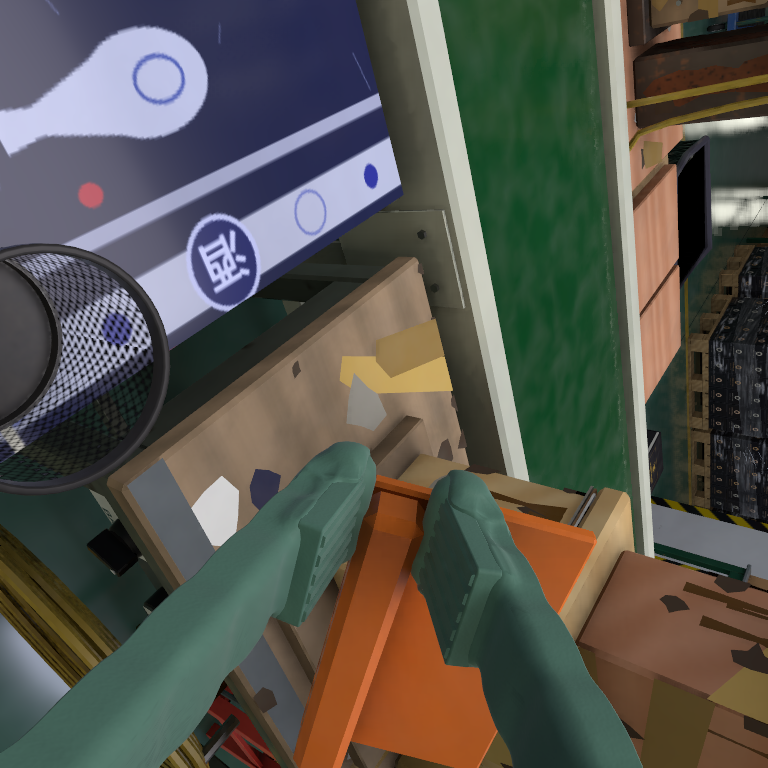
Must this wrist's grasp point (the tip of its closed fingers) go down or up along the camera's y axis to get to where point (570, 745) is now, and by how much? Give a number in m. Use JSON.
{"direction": "down", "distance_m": 0.021}

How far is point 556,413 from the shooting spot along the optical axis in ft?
2.492

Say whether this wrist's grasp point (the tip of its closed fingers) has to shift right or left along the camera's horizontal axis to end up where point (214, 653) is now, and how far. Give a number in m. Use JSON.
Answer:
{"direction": "left", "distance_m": 0.030}

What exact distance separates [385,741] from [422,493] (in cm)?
10.5

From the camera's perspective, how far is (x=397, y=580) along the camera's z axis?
0.168m

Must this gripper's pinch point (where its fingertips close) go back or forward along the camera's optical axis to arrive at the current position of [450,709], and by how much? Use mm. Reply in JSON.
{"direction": "forward", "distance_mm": 38}

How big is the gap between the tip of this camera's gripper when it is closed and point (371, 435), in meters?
0.323

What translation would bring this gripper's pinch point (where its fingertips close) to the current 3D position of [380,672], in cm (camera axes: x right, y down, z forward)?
(-0.4, 5.9, 3.3)

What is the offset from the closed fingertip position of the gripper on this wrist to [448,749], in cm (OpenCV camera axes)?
(1.9, 9.1, 4.7)

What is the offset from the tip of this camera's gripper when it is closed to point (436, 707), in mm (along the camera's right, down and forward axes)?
(14, 72, 38)

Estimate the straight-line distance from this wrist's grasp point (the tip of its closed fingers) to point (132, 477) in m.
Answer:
0.223

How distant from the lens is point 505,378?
0.616 m

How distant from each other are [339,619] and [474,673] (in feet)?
0.176

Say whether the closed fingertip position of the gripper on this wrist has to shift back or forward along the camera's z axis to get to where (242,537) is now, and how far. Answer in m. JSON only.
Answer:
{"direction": "back", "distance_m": 0.049}

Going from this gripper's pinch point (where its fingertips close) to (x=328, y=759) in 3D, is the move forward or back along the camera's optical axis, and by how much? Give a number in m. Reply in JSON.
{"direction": "forward", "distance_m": 0.032}

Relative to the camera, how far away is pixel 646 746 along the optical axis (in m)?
0.384

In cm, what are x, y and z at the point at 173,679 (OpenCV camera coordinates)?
(-3.0, 4.2, 9.2)

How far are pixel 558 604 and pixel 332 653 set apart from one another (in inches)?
2.62

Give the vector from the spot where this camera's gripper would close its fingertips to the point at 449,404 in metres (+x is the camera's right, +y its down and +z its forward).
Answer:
(0.056, -0.016, 0.403)

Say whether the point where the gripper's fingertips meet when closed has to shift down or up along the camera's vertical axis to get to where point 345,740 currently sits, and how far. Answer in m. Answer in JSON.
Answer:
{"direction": "down", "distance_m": 0.078}
